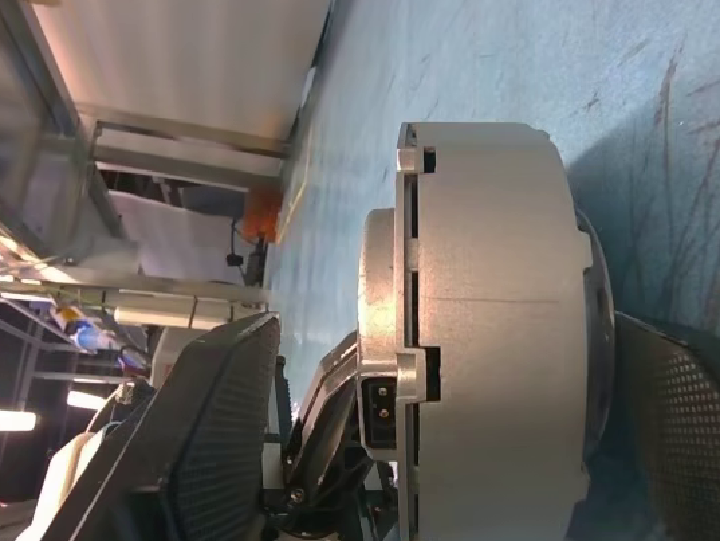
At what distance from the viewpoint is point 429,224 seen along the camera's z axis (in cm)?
9.1

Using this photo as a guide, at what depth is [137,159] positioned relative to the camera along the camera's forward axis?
1109mm

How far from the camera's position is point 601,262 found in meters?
0.098

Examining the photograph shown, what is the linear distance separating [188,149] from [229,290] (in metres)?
0.299

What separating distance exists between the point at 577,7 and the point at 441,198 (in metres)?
0.098

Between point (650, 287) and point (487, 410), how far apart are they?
0.051 metres

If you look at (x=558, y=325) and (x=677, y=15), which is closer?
(x=558, y=325)

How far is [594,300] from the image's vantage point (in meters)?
0.095

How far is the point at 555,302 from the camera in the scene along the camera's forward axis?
82 mm

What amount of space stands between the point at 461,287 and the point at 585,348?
21mm

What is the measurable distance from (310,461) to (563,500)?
0.350 feet

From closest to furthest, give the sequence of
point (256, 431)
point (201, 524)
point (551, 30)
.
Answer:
point (201, 524), point (256, 431), point (551, 30)

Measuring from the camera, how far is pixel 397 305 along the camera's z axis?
0.293 ft

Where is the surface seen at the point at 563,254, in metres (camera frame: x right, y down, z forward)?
(0.033, -0.003, 0.084)

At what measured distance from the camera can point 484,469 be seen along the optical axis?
0.085 metres

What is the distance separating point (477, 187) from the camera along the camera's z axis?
0.094m

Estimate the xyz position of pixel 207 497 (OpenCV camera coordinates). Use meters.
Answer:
(-0.019, 0.029, 0.067)

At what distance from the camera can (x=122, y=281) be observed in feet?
3.442

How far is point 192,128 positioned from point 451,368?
1.029m

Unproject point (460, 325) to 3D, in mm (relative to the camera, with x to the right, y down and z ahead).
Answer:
(16, 9, 83)

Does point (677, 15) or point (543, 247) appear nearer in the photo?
point (543, 247)

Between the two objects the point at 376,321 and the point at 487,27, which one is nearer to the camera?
the point at 376,321

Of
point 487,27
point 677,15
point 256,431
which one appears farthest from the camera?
point 487,27
